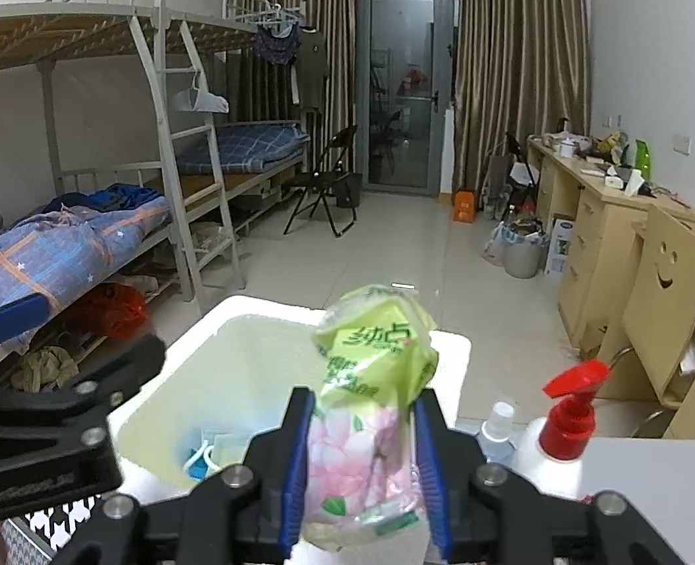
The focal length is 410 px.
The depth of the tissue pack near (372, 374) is 11 cm.
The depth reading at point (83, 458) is 8 cm.
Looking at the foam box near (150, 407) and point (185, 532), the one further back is the foam box near (150, 407).
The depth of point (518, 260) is 225 cm.
